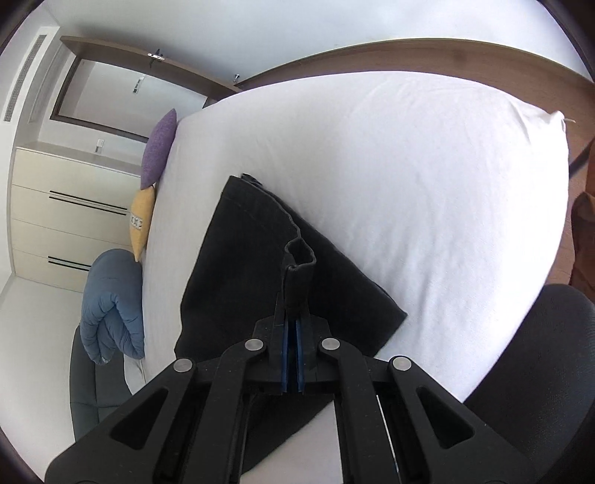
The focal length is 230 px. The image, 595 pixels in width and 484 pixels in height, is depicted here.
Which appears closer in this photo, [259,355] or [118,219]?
[259,355]

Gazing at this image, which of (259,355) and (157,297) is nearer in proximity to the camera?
(259,355)

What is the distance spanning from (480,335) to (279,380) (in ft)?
0.418

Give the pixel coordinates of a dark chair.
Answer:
(536,353)

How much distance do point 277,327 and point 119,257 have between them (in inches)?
69.25

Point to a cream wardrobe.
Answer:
(70, 212)

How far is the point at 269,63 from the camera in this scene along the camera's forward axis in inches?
63.41

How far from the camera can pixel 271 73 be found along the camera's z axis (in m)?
1.826

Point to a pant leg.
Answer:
(297, 275)

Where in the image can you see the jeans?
[245, 260]

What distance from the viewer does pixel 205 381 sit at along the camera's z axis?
0.065 metres

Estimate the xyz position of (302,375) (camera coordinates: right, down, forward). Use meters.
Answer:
(0.003, 0.046, 0.072)

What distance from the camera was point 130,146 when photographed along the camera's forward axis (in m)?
2.282

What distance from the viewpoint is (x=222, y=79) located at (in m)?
2.088

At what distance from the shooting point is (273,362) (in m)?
0.076

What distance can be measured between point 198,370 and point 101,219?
9.816 feet

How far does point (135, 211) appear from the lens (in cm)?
111.9

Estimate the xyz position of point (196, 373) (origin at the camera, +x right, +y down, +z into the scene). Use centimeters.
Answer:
(-3.5, 4.5, 6.7)

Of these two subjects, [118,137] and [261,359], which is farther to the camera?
[118,137]

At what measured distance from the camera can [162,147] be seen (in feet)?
3.299

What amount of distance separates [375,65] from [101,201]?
2951mm
